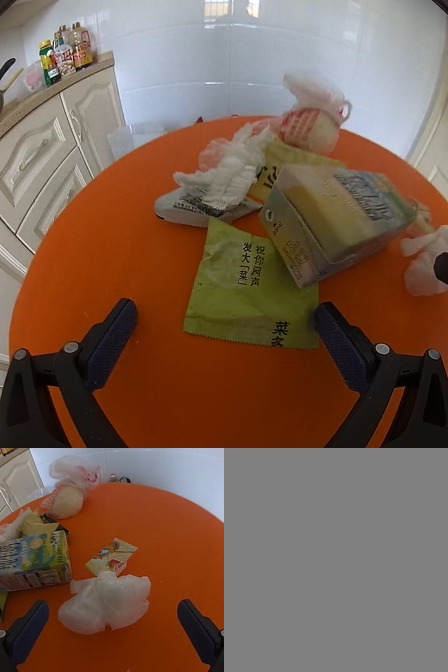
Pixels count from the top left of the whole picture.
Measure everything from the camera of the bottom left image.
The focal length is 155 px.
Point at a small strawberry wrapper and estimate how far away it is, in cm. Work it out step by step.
Location: (113, 556)
Edge pixels: (103, 548), (122, 570)
Size in the image = √((122 - 103)² + (570 - 548)²) = 29 px
True size ≈ 3.1 cm
Depth = focal length · true size / size in the image = 155 · 3.1 / 29 = 16.6 cm
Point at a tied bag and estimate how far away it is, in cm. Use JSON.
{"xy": [68, 501], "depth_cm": 22.3}
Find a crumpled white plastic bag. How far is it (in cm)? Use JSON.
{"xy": [107, 604], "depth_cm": 11.2}
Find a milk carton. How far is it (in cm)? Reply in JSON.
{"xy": [25, 561], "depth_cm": 13.7}
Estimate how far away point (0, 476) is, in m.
0.617
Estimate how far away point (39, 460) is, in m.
0.877
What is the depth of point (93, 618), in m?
0.112
